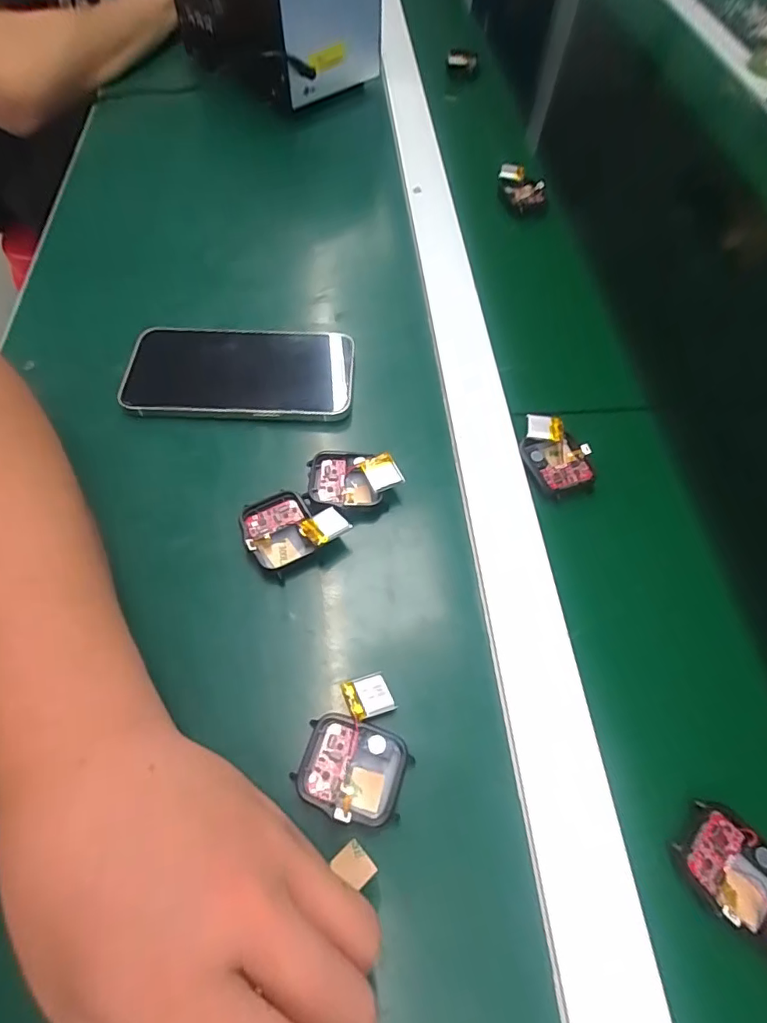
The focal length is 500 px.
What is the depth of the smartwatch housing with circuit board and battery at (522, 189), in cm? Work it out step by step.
Edges: (519, 165), (519, 215)
Real size across the view ~ 4.4 cm
Size in the image = 215 - 165 = 50 px
Depth = focal length * real size / size in the image = 500 * 4.4 / 50 = 44.0 cm
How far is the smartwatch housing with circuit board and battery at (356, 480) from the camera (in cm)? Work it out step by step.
Edges: (307, 481), (405, 481)
Real size across the view ~ 5.6 cm
Size in the image = 405 - 307 = 98 px
Depth = focal length * real size / size in the image = 500 * 5.6 / 98 = 28.6 cm
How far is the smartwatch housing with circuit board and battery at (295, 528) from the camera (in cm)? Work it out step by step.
Edges: (249, 552), (334, 507)
Real size across the view ~ 5.2 cm
Size in the image = sqrt((334 - 249)**2 + (552 - 507)**2) = 96 px
Depth = focal length * real size / size in the image = 500 * 5.2 / 96 = 27.1 cm
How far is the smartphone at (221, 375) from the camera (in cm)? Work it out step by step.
Edges: (125, 372), (352, 379)
Real size across the view ~ 14.9 cm
Size in the image = sqrt((352 - 125)**2 + (379 - 372)**2) = 227 px
Depth = focal length * real size / size in the image = 500 * 14.9 / 227 = 32.8 cm
